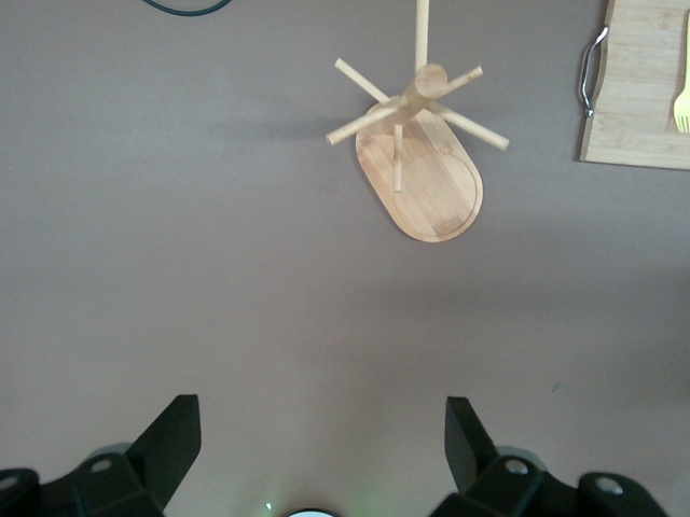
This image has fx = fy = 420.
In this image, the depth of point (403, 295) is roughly 639mm.
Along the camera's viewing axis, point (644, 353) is 669mm out.
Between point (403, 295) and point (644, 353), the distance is 406mm.
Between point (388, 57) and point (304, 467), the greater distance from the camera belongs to point (304, 467).
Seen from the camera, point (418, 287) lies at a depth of 638mm.
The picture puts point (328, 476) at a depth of 701mm.
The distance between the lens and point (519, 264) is 634mm.
